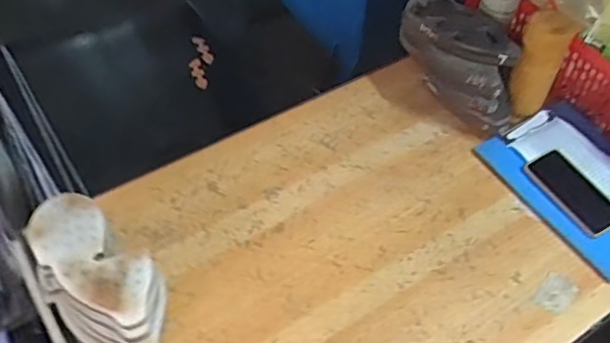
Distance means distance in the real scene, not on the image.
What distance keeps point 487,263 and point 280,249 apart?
32.2cm

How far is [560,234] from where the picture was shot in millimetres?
1028

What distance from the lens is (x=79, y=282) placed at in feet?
2.596

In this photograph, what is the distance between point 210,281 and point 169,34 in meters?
1.402

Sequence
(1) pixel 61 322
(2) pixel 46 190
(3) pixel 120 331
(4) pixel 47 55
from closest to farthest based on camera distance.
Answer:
1. (3) pixel 120 331
2. (1) pixel 61 322
3. (2) pixel 46 190
4. (4) pixel 47 55

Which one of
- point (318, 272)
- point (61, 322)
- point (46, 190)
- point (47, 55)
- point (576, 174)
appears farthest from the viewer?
point (47, 55)

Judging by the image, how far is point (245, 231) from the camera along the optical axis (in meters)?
1.026

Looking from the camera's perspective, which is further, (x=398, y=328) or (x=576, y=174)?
(x=576, y=174)

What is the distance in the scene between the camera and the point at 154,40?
2.170 meters

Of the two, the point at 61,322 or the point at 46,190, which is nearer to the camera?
the point at 61,322

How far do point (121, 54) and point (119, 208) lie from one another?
125.4 centimetres

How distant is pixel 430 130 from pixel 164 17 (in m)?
1.291

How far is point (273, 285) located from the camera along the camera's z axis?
0.967m

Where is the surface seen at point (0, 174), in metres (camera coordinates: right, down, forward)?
(-0.793, 0.009, 1.712)

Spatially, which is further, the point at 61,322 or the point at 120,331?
the point at 61,322

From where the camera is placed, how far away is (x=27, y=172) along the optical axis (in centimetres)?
169.2

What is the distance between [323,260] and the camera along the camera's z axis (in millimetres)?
998

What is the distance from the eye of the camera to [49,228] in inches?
32.59

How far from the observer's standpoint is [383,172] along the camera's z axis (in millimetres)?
1105

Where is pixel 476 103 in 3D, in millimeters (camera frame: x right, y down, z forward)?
(290, -115, 1095)

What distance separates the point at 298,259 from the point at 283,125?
11.13 inches

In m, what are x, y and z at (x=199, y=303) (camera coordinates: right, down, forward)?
(-0.152, 0.190, 0.939)

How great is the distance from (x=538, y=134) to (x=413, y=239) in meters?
0.318
